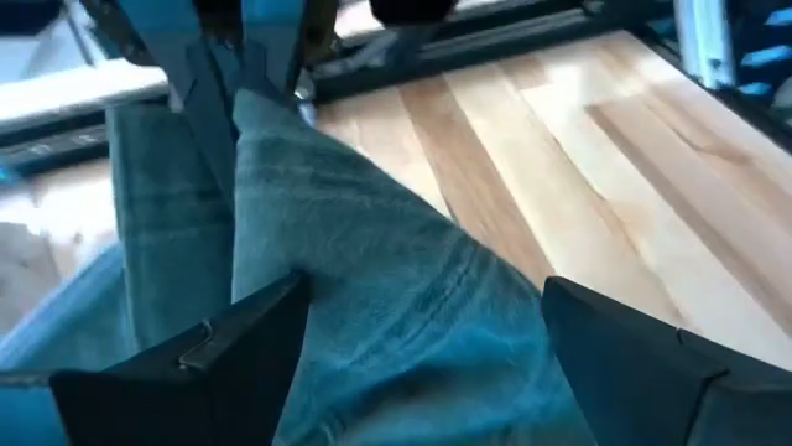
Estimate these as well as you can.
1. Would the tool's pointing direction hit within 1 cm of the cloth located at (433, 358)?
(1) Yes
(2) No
2
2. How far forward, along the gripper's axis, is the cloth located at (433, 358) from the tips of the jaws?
0.7 cm
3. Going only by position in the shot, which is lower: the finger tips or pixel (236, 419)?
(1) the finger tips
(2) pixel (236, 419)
2
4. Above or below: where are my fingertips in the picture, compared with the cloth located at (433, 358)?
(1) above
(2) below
1
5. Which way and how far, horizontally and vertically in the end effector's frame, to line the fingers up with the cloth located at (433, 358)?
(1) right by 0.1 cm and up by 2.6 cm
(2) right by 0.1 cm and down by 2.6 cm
2
